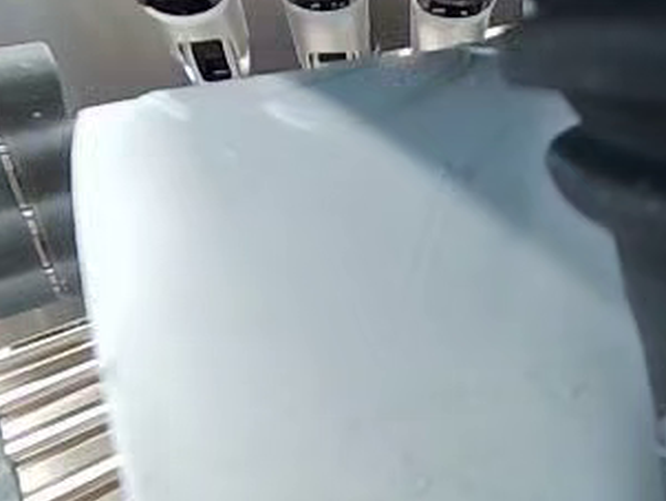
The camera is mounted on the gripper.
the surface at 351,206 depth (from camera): 0.087 m
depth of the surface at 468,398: 0.077 m
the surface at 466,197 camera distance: 0.085 m
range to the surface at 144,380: 0.083 m
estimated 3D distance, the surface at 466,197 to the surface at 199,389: 0.039 m
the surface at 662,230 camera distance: 0.055 m
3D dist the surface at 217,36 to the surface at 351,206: 0.076 m
